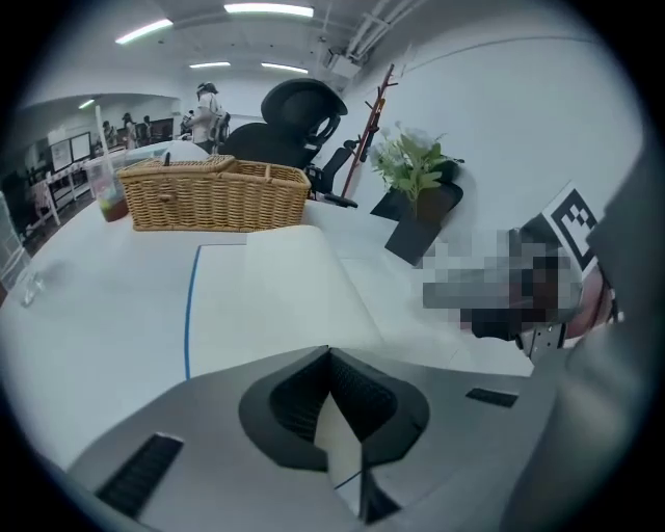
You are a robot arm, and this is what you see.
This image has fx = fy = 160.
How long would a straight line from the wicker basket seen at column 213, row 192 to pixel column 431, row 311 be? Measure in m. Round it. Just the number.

0.37

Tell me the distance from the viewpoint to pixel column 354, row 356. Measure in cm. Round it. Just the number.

9

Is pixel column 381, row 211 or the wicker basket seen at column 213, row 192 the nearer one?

wicker basket seen at column 213, row 192

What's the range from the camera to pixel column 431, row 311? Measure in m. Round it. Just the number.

0.22

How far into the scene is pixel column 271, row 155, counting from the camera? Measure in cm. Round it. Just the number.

36

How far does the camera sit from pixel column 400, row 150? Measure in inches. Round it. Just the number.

9

